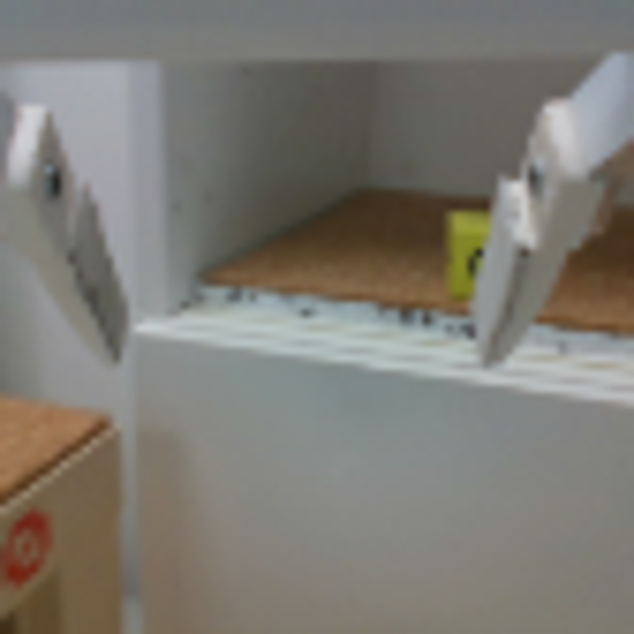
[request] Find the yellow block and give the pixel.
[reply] column 471, row 252
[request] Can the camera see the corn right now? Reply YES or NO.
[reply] NO
